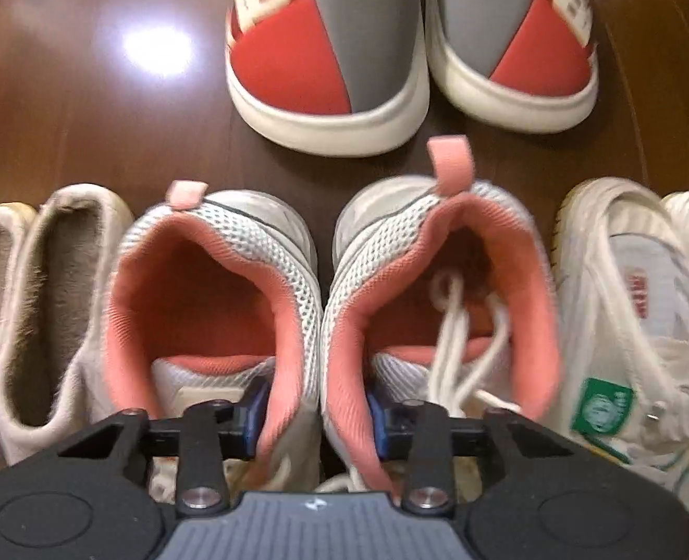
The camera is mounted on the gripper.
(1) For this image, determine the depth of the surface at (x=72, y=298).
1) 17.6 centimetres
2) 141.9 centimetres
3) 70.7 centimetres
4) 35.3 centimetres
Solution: 1)
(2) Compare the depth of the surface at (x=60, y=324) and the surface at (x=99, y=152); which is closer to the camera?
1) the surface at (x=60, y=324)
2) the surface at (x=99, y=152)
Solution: 1)
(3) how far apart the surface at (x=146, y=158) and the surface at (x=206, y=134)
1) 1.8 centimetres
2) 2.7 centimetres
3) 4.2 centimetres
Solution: 3)
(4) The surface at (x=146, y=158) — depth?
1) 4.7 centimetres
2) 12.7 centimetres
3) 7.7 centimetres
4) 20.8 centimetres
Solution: 4)
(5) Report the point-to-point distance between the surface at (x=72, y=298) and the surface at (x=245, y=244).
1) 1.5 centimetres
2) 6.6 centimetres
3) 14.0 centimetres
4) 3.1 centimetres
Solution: 3)
